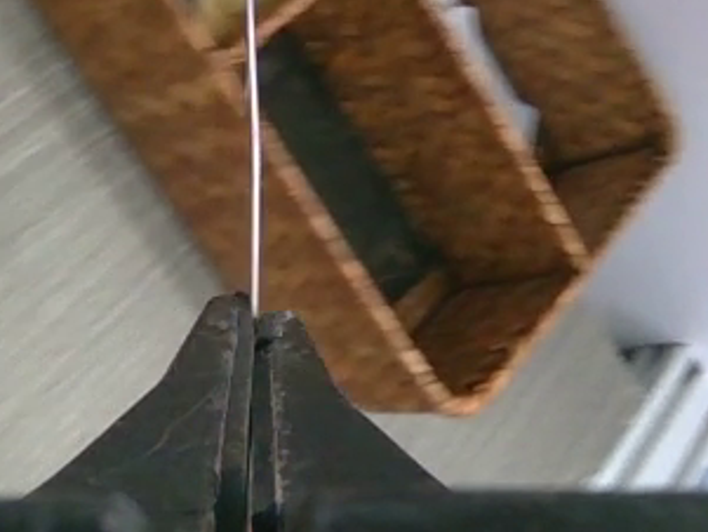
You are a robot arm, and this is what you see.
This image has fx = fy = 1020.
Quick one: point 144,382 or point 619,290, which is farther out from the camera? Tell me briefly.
Point 619,290, it's more distant.

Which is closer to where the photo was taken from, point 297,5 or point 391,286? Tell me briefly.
Point 297,5 is the nearer one.

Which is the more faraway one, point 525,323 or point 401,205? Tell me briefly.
Point 401,205 is more distant.

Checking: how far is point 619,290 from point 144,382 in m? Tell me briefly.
Roughly 0.302m in a straight line.

